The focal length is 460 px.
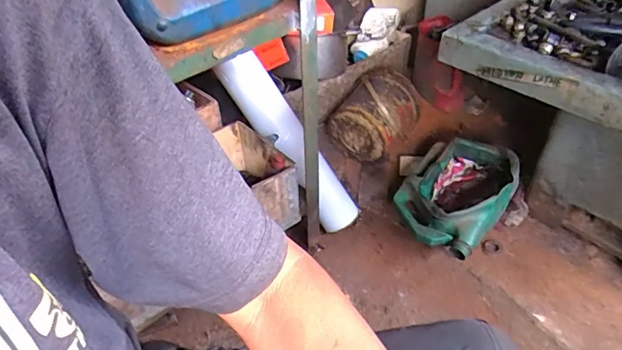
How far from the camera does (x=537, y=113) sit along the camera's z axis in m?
1.246

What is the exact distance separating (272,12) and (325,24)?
50.9 centimetres

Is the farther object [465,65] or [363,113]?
[363,113]

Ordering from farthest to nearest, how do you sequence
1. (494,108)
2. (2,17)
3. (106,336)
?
(494,108) > (106,336) > (2,17)

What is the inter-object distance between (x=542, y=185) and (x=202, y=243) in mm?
952

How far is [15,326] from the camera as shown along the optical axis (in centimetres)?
21.4

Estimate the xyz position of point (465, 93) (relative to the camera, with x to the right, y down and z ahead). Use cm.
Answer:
(48.3, -25.3, 143.0)

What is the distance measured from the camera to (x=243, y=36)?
66.3 centimetres

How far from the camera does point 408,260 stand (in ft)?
3.511

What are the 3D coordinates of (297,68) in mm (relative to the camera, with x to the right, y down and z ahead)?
(-35, -276, 1182)

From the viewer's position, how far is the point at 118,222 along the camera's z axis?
0.254 m

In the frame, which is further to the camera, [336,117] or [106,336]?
[336,117]

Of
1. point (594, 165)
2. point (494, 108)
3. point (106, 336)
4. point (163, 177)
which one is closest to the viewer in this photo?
point (163, 177)

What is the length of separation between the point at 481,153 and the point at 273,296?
931mm

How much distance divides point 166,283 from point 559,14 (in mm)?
569

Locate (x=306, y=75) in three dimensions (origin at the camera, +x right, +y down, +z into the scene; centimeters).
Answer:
(-0.8, -17.2, 79.6)

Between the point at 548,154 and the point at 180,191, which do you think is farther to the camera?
the point at 548,154

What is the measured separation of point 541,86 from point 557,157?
1.637 ft

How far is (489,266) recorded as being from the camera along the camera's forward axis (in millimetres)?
996

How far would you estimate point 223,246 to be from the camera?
0.913ft

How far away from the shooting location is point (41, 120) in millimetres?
205

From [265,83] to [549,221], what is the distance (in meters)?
0.736

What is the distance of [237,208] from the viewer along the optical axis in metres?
0.291
